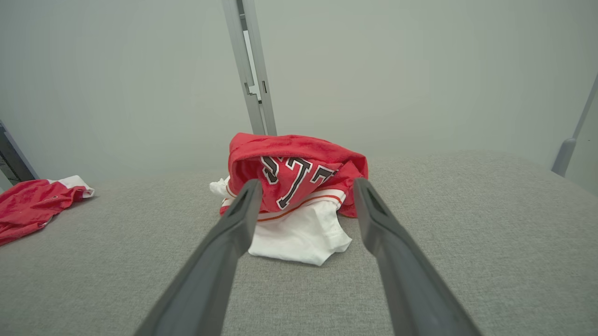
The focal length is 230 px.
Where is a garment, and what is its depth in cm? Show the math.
Pixel: (306, 169)
Endpoints: (276, 257), (296, 135)
Size in the image = sqrt((296 - 276)**2 + (257 - 135)**2) = 124 px
Actual size ~ 13.3 cm
Depth = focal length * actual size / size in the image = 230 * 13.3 / 124 = 24.7 cm
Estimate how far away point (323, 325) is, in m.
0.189
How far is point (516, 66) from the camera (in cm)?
60.0
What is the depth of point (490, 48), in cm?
58.7
